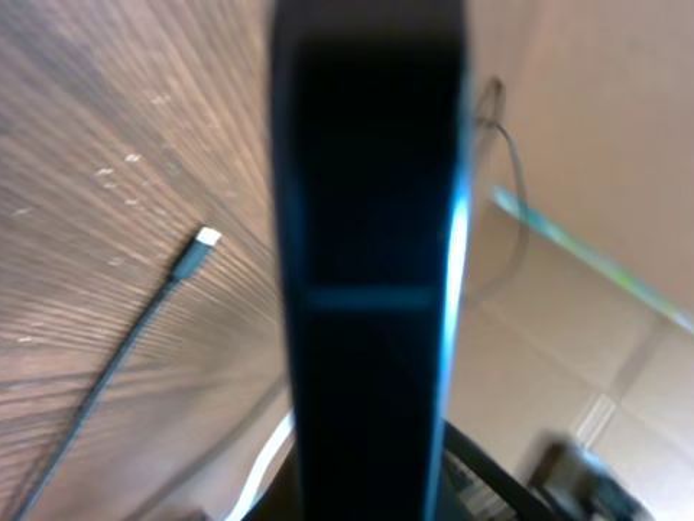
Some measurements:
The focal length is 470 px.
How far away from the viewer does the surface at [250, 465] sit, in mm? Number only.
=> 68
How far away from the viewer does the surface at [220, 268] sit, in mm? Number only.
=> 266
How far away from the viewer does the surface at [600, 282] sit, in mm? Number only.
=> 993
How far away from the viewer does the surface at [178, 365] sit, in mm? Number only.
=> 298
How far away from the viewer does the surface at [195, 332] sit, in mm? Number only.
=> 288
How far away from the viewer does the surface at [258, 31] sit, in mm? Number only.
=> 178
